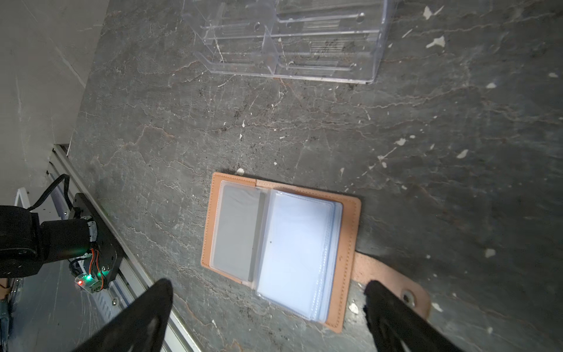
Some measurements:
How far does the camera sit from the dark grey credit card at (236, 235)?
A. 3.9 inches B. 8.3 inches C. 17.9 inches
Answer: B
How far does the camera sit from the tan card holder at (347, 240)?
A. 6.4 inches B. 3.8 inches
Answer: A
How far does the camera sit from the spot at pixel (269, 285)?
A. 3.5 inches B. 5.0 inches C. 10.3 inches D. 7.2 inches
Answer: D
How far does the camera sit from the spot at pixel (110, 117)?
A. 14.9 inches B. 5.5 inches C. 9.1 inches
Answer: A
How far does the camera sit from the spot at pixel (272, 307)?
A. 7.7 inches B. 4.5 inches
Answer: A
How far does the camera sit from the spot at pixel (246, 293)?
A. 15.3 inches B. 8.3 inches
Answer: B
